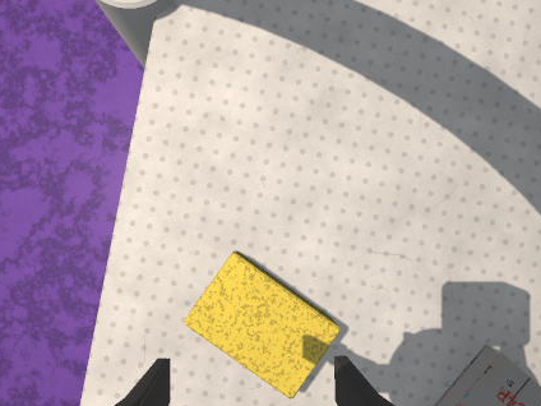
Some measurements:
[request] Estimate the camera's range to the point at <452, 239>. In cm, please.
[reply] 30.9cm.
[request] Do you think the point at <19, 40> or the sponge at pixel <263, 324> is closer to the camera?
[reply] The sponge at pixel <263, 324>.
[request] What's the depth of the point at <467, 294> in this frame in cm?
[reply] 30.7cm.
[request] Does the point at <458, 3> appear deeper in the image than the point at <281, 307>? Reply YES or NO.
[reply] YES.
